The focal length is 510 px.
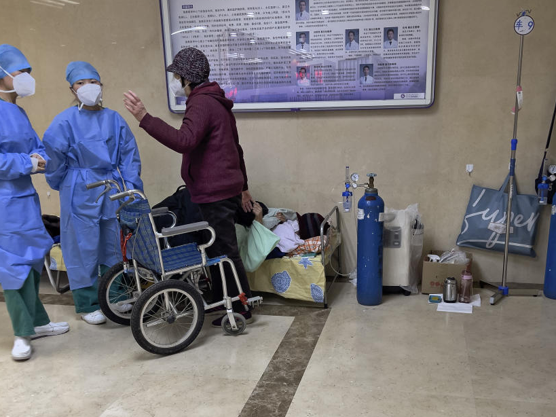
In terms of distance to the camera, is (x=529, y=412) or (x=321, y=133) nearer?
(x=529, y=412)

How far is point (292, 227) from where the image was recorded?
3460 mm

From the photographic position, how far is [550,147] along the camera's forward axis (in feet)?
11.3

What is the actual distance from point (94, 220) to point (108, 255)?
9.9 inches

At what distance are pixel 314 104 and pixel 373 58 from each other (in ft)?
1.62

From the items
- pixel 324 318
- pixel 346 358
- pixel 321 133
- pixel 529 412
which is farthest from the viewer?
pixel 321 133

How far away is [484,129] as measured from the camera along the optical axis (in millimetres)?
3479

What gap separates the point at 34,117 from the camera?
158 inches

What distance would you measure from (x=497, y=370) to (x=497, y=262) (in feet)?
4.43

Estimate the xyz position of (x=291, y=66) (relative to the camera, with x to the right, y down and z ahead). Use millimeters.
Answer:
(94, -991, 3580)

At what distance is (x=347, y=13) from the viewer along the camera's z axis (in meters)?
3.44

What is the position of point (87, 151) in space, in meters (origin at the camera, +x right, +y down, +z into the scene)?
(-1.07, -0.32, 2.86)

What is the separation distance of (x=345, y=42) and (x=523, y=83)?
1.18 m

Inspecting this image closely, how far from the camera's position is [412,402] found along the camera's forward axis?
2.17m

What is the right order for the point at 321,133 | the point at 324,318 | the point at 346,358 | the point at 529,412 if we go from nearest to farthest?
the point at 529,412, the point at 346,358, the point at 324,318, the point at 321,133

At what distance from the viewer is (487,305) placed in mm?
3259

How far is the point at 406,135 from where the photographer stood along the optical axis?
3.57 m

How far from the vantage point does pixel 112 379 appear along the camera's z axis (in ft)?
7.91

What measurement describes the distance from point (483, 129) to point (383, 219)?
0.97m

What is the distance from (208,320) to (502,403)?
1.66m

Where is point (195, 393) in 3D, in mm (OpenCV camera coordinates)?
(-367, 820, 2268)

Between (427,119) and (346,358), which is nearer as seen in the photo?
(346,358)

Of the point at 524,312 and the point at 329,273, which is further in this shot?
the point at 329,273
